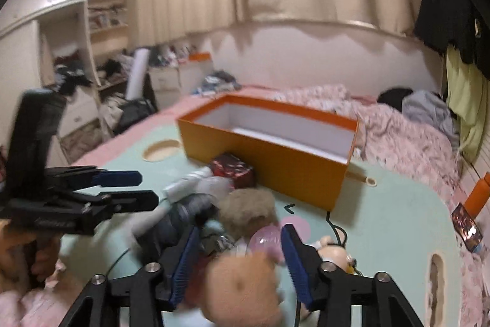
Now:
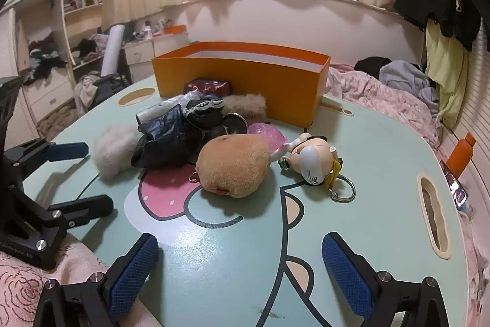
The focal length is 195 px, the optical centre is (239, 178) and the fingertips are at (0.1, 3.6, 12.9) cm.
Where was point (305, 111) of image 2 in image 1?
[329, 198]
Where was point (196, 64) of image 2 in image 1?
[222, 137]
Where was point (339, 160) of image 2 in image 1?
[354, 264]
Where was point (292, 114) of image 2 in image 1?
[316, 199]
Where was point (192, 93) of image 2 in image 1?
[217, 178]
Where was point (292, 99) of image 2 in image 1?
[317, 186]
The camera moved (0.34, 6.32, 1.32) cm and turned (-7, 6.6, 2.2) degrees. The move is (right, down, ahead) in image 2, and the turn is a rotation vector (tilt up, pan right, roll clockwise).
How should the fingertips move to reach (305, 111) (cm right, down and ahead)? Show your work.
Match in image 1: (329, 198)
Lens distortion: too large to triangulate
Depth by eye ≈ 18.8 cm
Right of the camera ≈ 6.9 cm
Down from the camera ≈ -7.1 cm
Offset = (right, down, depth) - fingertips = (6.9, -7.1, 18.8) - (0.1, 3.6, 12.9) = (6.8, -10.7, 5.9) cm
Between the fingers? no
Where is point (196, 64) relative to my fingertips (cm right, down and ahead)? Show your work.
Match in image 1: (222, 137)
Lens distortion: too large to triangulate
Depth by eye ≈ 20.6 cm
Right of the camera ≈ -5.3 cm
Down from the camera ≈ -13.9 cm
Offset = (right, down, depth) - fingertips = (-5.3, -13.9, 20.6) - (0.1, 3.6, 12.9) = (-5.4, -17.5, 7.7) cm
Between the fingers? no
